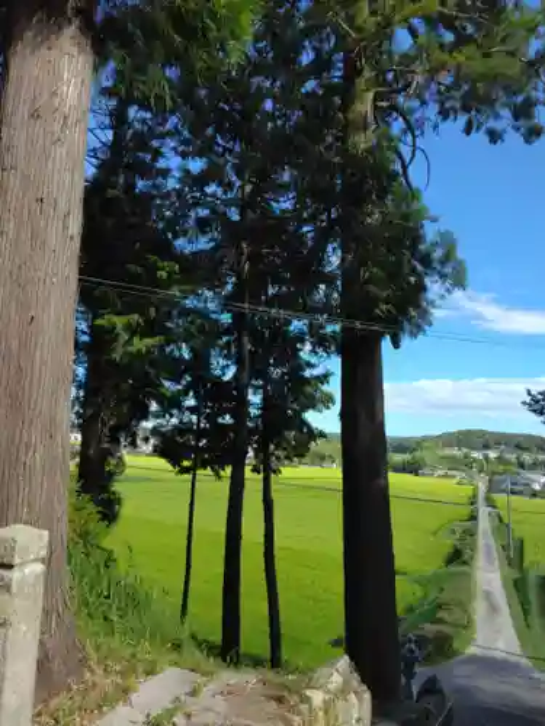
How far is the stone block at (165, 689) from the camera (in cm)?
353.5
